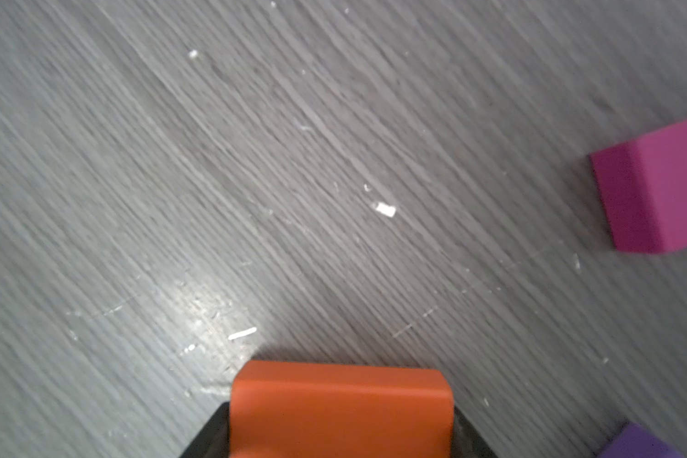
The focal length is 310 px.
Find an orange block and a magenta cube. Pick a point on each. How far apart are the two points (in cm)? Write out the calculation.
Orange block: at (336, 430), depth ≈ 8.1 cm
Magenta cube: at (677, 180), depth ≈ 7.6 cm
Gap across the image ≈ 10.5 cm
Depth gap = 8.1 - 7.6 = 0.5 cm
Distance = sqrt(gap across the image^2 + depth gap^2) = sqrt(10.5^2 + 0.5^2) = 10.5 cm
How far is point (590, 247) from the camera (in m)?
0.09
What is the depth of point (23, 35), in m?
0.09
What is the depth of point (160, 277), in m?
0.09
